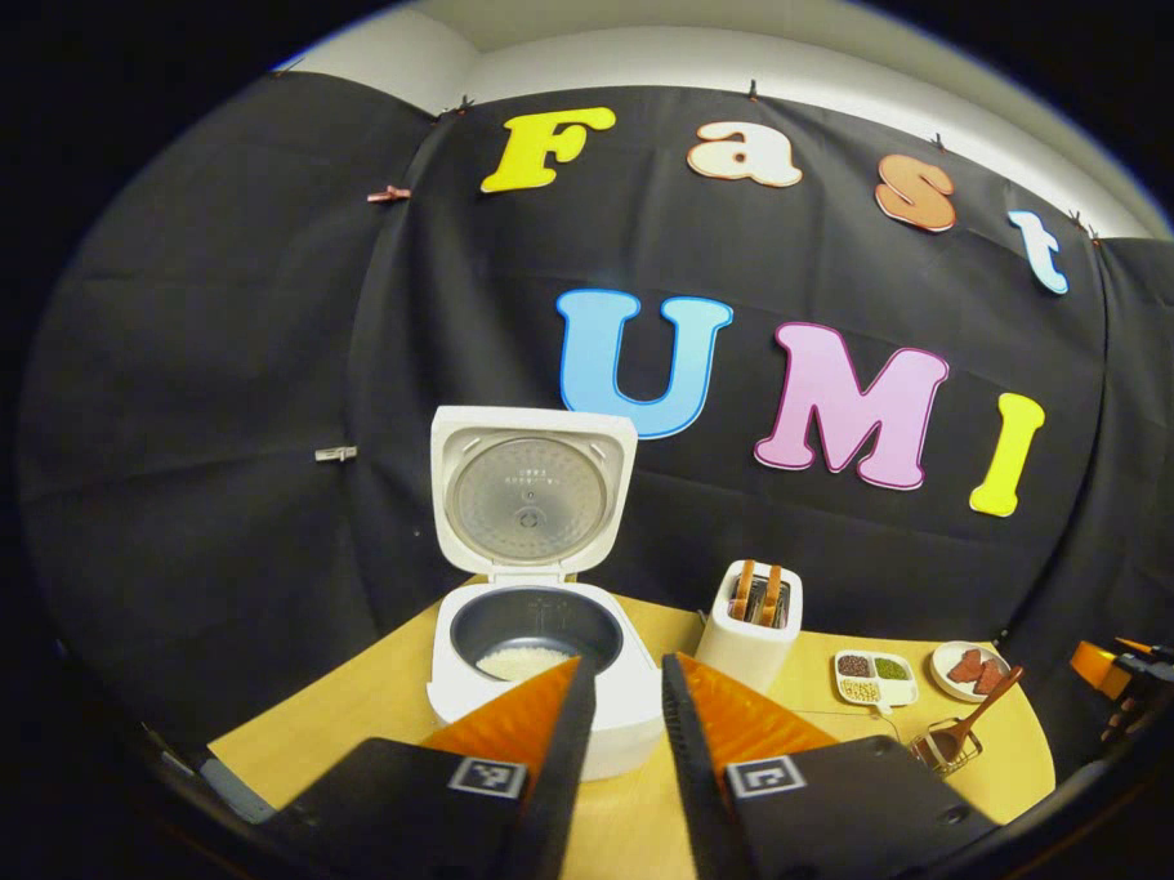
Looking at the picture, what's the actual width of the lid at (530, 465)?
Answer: Just about 24.4 centimeters.
